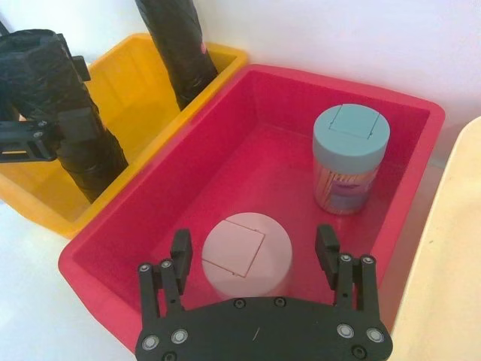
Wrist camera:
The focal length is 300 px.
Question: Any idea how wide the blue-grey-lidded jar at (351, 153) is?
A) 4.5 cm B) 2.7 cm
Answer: A)

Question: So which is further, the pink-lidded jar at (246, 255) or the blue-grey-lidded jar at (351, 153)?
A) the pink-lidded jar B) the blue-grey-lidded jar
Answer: B)

